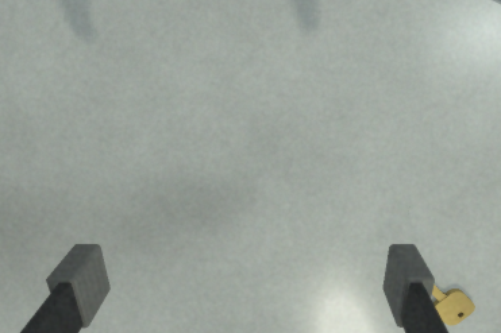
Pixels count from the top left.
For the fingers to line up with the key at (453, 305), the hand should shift 13 cm right.
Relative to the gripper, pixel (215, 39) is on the left.
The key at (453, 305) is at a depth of 21 cm.
